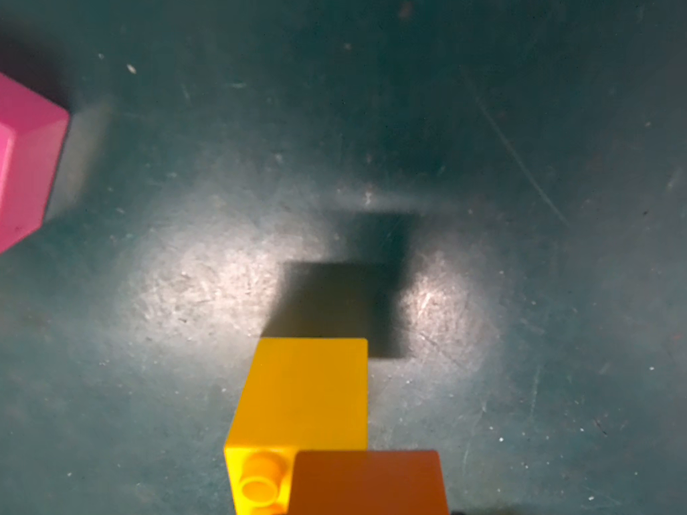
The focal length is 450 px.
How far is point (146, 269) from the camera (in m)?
0.122
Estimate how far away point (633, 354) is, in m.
0.133
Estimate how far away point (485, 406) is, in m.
0.143
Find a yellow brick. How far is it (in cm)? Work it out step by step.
Pixel: (302, 404)
Opposite edges: (226, 441), (366, 441)
Span in pixels = 366 - 226 = 140 px
Real span ≈ 3.2 cm
Distance from the camera = focal length · real span / span in pixels = 450 · 3.2 / 140 = 10.3 cm
